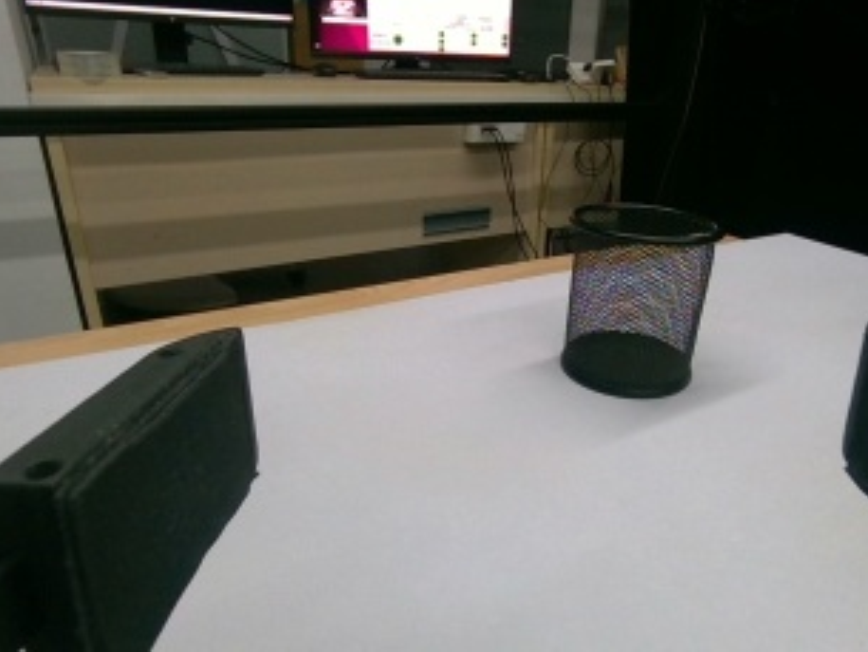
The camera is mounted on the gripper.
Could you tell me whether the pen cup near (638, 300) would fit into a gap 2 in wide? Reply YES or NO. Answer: NO
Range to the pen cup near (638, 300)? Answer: Looks like 13.7 in.
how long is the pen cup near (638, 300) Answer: Somewhere around 5.0 in.
